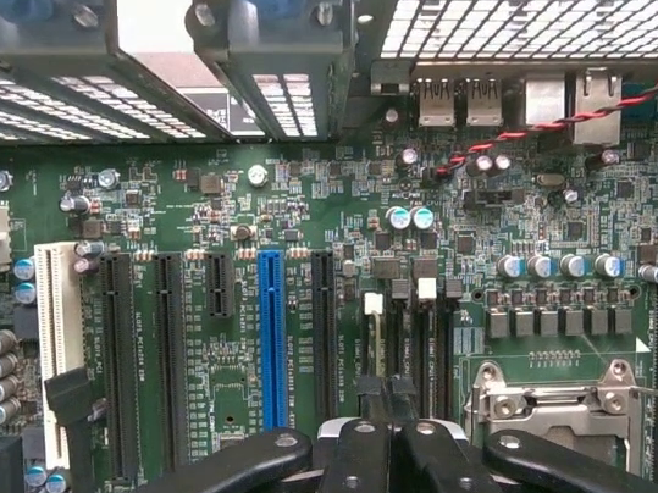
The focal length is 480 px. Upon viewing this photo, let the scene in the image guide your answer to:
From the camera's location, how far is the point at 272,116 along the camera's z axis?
143mm

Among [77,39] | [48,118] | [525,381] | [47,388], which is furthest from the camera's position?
[525,381]

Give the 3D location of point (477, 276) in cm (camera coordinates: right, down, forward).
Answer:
(6.2, 1.2, 19.7)

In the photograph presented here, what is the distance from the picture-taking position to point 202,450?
0.203 metres

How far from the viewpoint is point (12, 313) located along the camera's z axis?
0.198 metres

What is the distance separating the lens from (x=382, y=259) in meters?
0.193

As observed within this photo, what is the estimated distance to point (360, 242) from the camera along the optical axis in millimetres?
196

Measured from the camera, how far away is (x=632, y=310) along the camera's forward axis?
0.198 m

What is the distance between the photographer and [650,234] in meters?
0.195

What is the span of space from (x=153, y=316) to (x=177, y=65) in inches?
5.02

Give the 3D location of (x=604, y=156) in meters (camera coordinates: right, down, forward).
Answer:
(0.108, -0.035, 0.181)

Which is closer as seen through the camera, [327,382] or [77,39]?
[77,39]

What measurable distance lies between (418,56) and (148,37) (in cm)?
9.4

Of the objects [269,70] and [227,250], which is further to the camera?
[227,250]

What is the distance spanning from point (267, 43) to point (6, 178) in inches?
6.28

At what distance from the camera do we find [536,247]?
19.6cm

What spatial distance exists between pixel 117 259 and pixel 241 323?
54 mm

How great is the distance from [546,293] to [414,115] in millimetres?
92

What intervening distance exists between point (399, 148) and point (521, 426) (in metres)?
0.125

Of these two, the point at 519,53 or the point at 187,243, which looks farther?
the point at 187,243

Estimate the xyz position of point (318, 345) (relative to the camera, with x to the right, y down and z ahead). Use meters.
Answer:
(-0.004, 0.040, 0.195)

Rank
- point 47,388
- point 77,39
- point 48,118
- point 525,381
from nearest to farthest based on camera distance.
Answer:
point 77,39, point 48,118, point 47,388, point 525,381

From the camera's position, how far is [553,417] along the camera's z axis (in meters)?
0.195
